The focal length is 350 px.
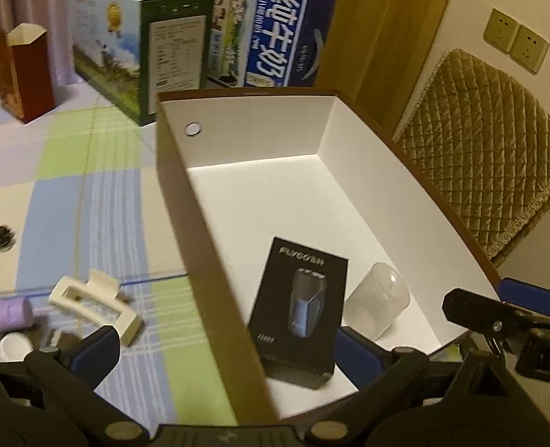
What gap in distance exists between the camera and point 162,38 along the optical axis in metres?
0.410

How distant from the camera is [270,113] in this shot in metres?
0.430

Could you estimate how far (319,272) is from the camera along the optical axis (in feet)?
1.059

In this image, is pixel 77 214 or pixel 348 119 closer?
pixel 77 214

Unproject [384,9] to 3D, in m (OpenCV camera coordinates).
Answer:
(0.267, -0.489, 0.670)

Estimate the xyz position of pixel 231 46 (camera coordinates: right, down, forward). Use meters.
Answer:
(-0.067, -0.311, 0.556)

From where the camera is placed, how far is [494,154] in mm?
652

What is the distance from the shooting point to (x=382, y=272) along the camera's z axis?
30.3cm

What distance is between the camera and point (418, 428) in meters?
0.056

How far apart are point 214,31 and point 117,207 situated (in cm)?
38.1

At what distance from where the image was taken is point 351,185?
1.520 feet

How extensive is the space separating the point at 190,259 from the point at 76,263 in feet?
0.417

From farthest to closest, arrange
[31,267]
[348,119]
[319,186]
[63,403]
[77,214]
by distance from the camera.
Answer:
[319,186]
[348,119]
[77,214]
[31,267]
[63,403]

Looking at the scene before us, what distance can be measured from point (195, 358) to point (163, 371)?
0.031 metres

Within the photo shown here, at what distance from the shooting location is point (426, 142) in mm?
813

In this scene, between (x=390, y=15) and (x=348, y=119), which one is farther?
(x=390, y=15)

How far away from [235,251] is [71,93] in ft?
1.455

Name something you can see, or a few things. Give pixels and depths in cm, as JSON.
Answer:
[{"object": "pastel checked tablecloth", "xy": [15, 191], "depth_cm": 35.6}]
